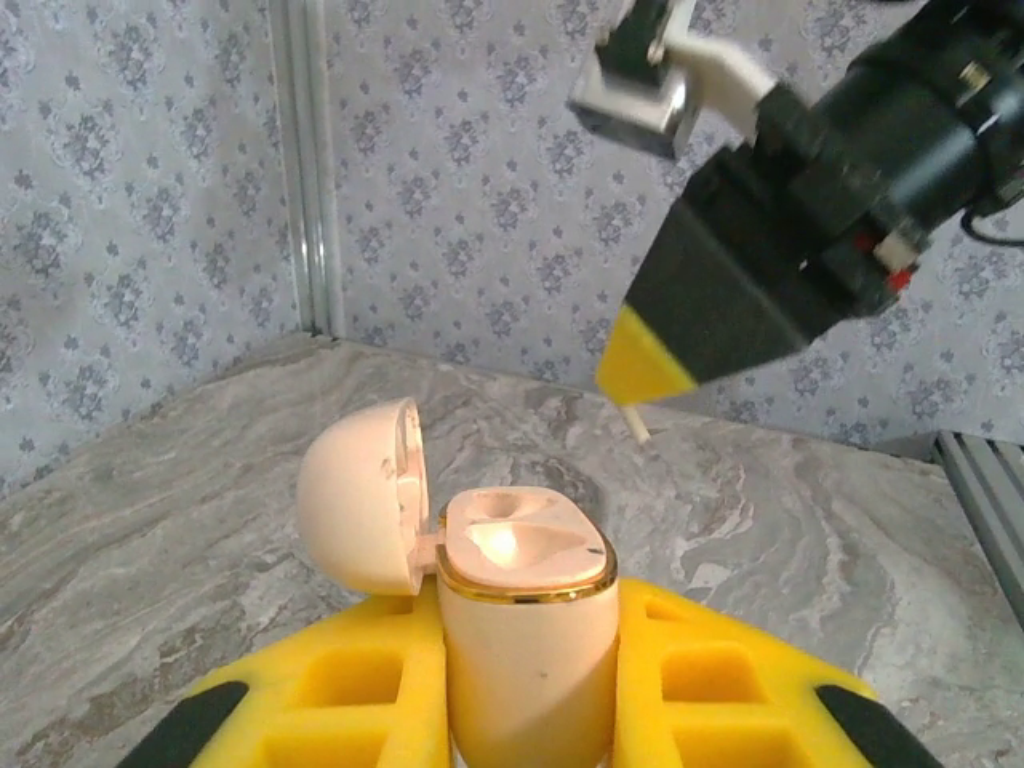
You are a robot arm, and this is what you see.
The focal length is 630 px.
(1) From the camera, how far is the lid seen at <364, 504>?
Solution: 6.9 cm.
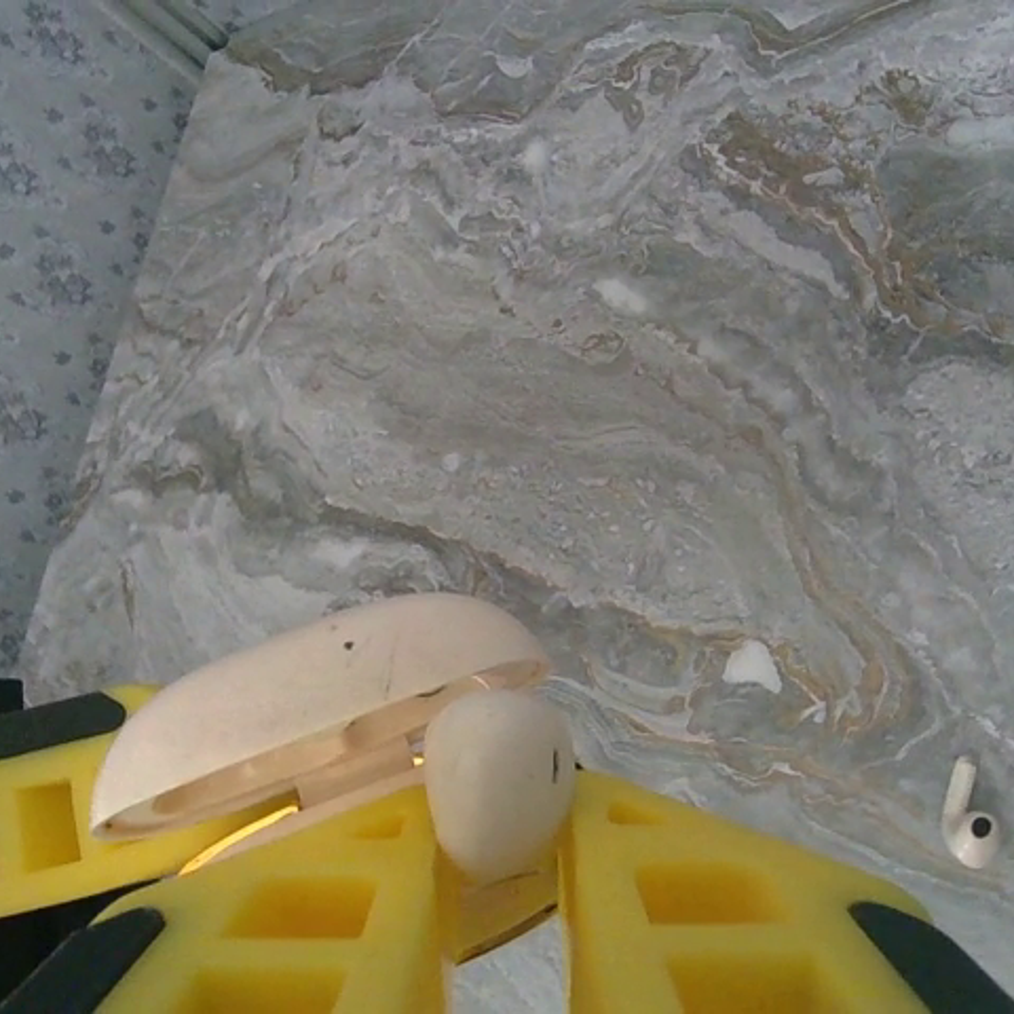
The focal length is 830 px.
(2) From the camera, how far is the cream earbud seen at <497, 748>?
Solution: 7.8 cm.
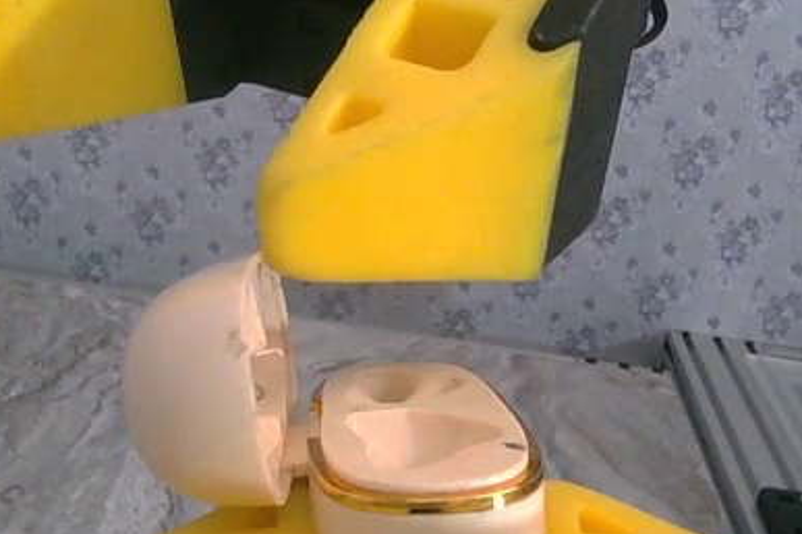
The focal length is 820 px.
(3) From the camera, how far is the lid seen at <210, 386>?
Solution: 7.0 cm.
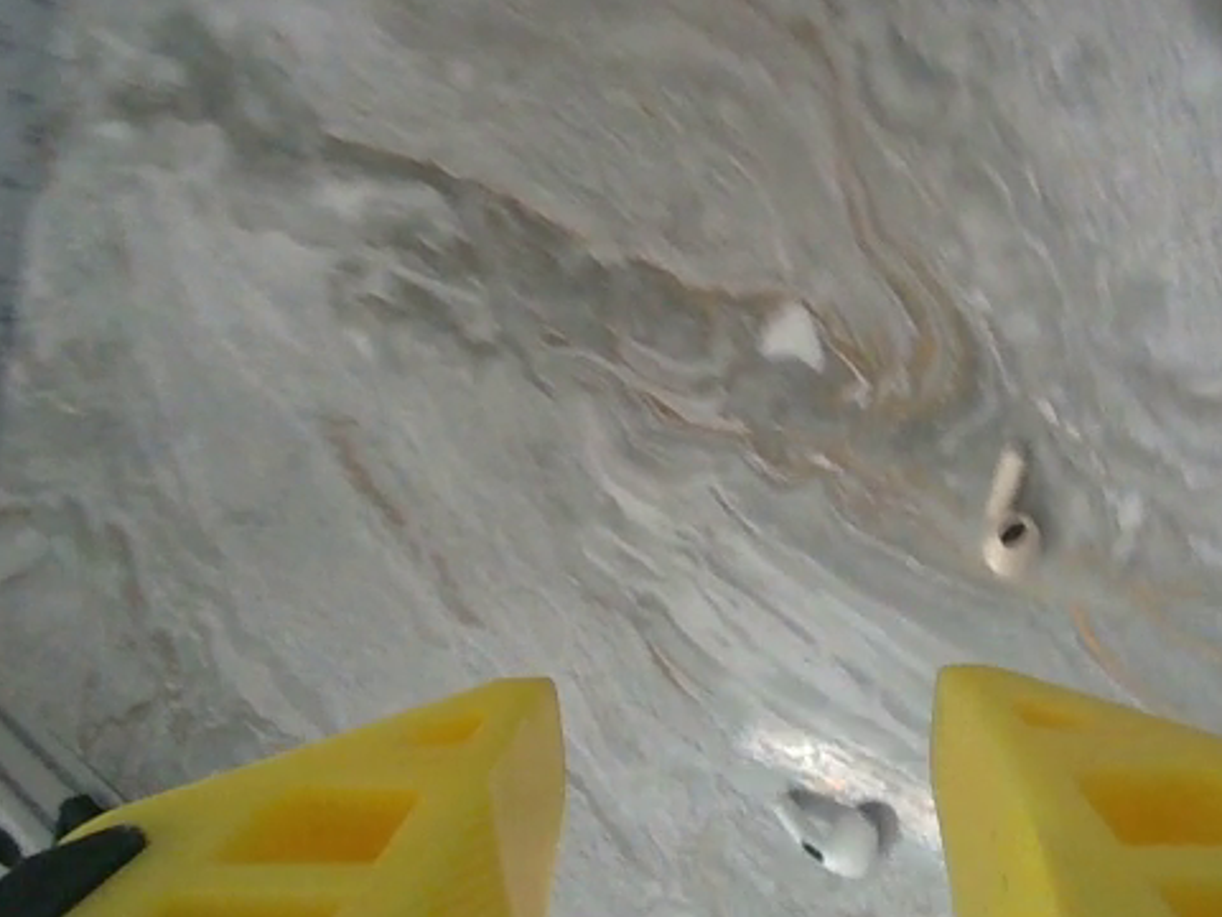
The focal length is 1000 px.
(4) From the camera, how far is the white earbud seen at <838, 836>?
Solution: 26.6 cm.
